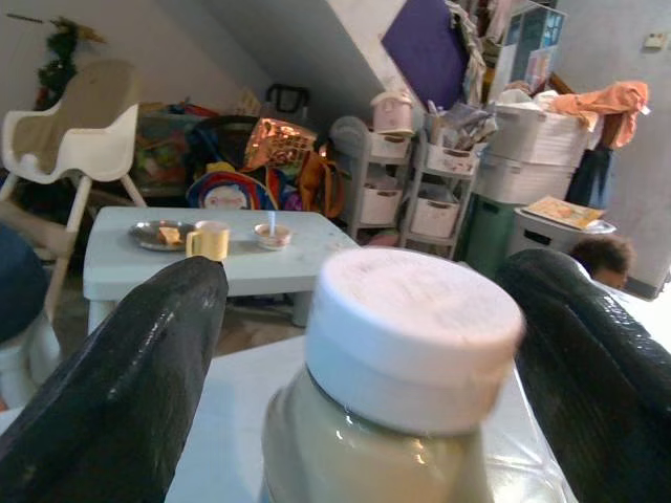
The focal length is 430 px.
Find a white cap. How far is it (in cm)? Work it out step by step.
Pixel: (413, 335)
Edge pixels: (312, 309), (507, 374)
Apparent size = sqrt((507 - 312)^2 + (374 - 309)^2) = 206 px
Actual size ≈ 3.3 cm
Depth = focal length * actual size / apparent size = 430 * 3.3 / 206 = 6.9 cm
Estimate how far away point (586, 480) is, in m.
0.073
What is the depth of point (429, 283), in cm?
7.4
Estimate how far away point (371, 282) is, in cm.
7.6
